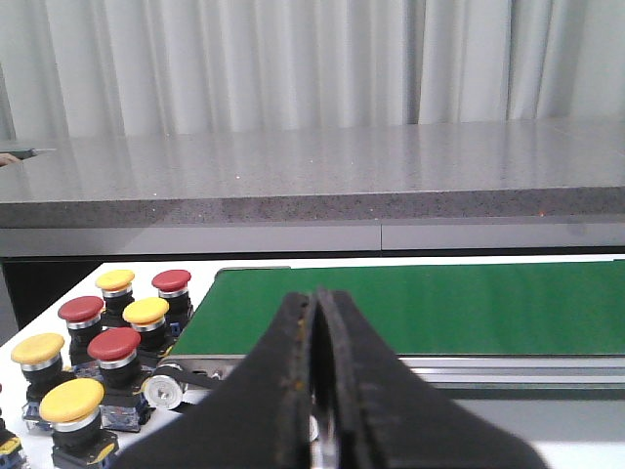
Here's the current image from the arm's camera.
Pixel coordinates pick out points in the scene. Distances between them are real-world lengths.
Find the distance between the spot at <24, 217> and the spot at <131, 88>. Approx. 0.535 m.
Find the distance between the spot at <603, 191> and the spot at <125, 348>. Approx. 0.571 m.
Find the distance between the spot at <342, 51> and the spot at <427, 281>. Approx. 0.757 m.
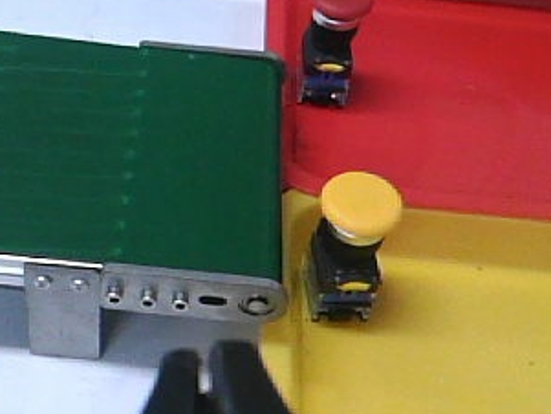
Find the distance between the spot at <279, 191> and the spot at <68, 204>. Approx. 0.099 m.
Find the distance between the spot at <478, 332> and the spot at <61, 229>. Approx. 0.218 m.
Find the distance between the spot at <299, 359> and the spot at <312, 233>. Approx. 0.072 m.
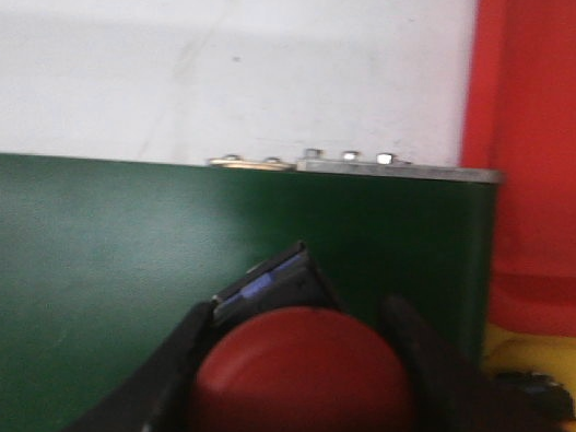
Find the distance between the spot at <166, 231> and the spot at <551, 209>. Approx. 0.186 m.
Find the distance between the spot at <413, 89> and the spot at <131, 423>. Approx. 0.230 m.
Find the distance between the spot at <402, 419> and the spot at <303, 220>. Approx. 0.117 m.
